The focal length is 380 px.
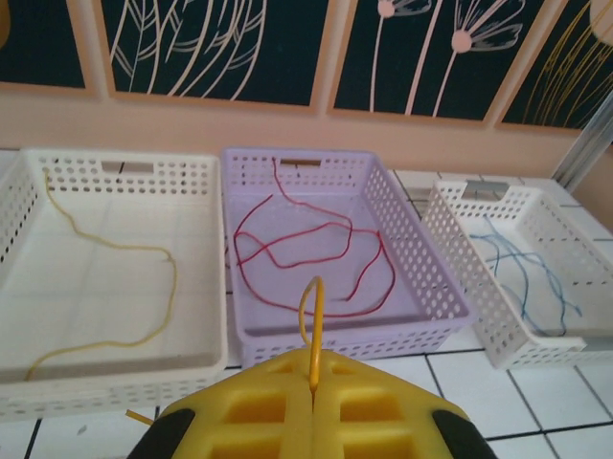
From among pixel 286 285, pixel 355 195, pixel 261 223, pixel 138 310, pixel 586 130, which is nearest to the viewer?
pixel 138 310

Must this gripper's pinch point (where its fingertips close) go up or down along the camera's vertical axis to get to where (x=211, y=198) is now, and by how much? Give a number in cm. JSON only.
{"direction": "up", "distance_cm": 8.5}

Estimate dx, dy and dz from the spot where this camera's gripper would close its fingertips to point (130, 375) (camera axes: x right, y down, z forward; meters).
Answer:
(-0.139, 0.080, 0.205)

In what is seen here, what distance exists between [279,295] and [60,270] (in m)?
0.265

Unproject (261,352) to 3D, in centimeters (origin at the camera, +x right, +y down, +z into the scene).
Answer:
(-4.2, 11.7, 36.6)

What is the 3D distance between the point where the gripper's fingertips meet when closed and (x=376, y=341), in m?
0.320

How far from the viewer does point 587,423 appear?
42.1 cm

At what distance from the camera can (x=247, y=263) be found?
0.508 m

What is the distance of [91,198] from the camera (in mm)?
539

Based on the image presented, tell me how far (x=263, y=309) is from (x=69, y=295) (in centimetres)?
22.2

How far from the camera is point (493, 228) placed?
0.659m

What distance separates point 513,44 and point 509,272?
388 millimetres

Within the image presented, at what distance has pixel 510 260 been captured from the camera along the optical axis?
0.605 metres

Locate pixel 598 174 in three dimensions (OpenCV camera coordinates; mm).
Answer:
(631, -123, 806)

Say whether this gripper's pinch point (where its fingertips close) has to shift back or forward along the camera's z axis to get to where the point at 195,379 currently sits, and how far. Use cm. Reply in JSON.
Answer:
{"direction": "forward", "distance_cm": 21.9}

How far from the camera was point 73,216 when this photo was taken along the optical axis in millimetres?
518

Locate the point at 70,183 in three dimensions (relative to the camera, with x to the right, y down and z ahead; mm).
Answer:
(-326, -68, 522)

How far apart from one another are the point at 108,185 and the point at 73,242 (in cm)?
9.6

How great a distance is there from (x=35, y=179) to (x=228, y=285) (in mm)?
303

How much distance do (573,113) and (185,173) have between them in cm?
76.6

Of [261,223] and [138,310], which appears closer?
[138,310]

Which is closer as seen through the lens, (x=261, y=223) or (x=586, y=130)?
(x=261, y=223)

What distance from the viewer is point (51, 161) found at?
1.635 feet

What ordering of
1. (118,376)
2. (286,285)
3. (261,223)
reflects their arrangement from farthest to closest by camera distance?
(261,223), (286,285), (118,376)

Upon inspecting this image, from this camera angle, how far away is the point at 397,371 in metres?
0.430

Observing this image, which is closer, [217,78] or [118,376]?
[118,376]

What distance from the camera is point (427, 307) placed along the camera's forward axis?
47.9 centimetres
